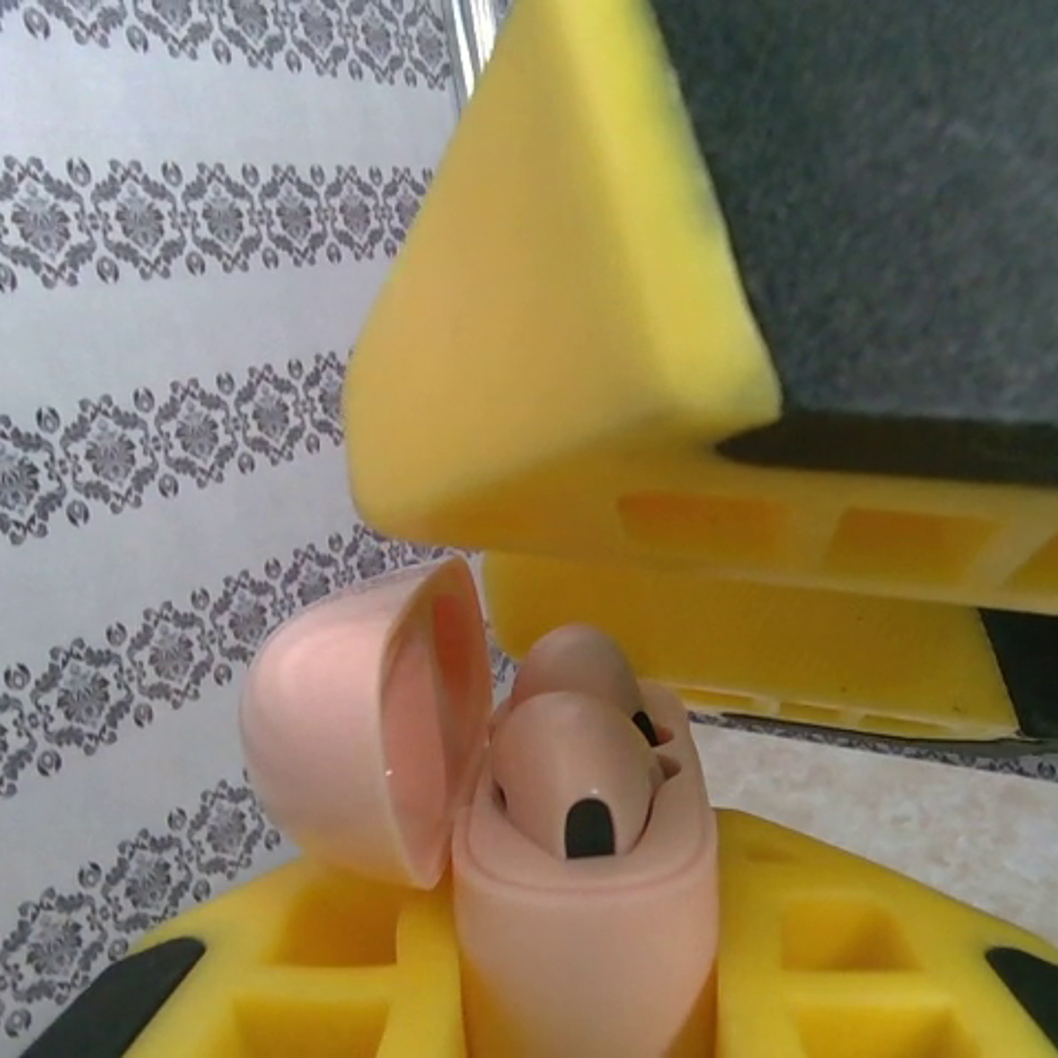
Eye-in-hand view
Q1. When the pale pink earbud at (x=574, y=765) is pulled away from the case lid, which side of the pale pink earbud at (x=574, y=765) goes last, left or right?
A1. left

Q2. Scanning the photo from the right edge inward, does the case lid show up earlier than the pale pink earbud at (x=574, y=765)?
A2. no

